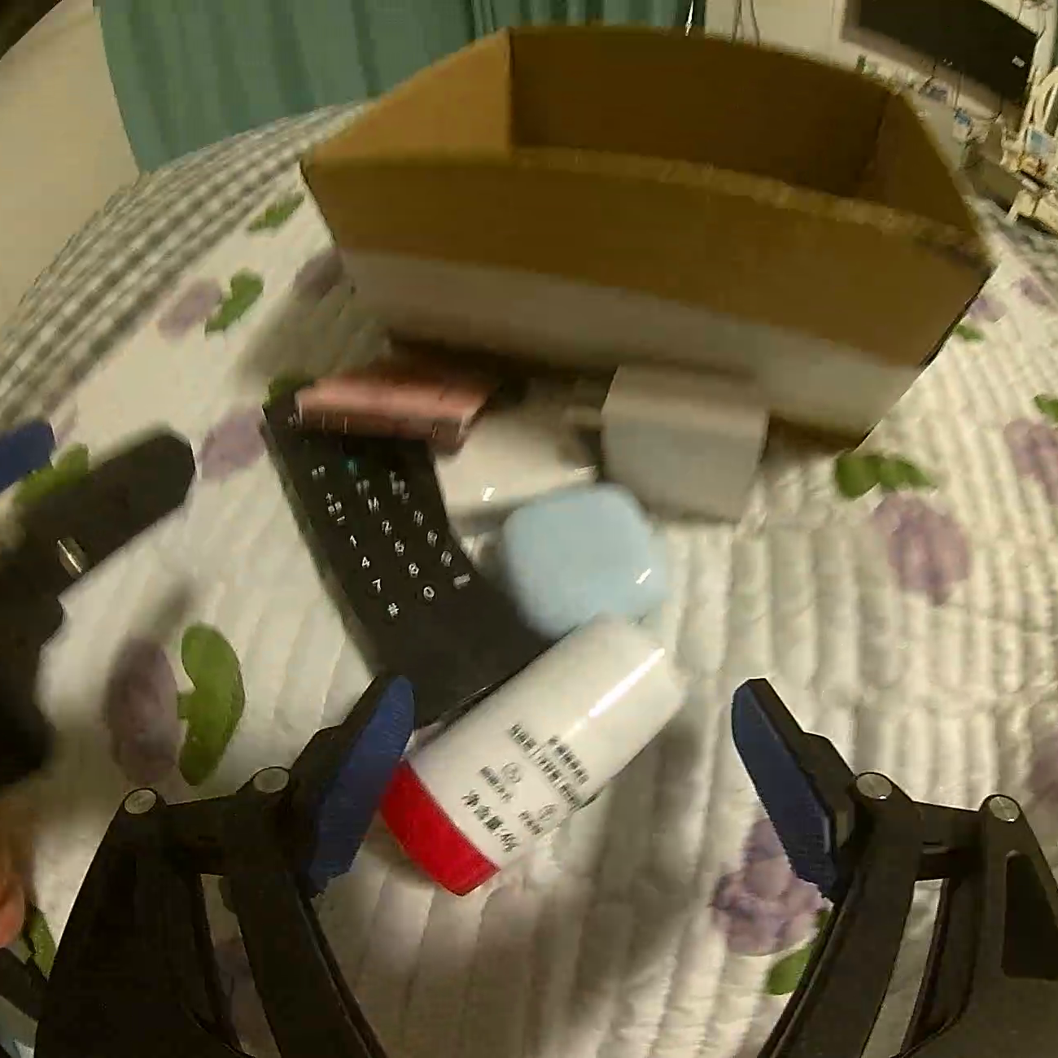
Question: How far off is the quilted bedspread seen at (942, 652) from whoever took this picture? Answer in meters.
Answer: Its depth is about 0.128 meters.

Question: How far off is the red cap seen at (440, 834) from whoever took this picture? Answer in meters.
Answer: Its depth is about 0.093 meters.

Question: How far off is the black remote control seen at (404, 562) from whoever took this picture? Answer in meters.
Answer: Its depth is about 0.143 meters.

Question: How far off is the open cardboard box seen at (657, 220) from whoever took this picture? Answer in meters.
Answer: Its depth is about 0.110 meters.

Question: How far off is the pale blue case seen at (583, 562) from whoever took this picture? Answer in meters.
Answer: Its depth is about 0.149 meters.

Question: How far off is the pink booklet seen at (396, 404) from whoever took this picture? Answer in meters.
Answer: Its depth is about 0.155 meters.

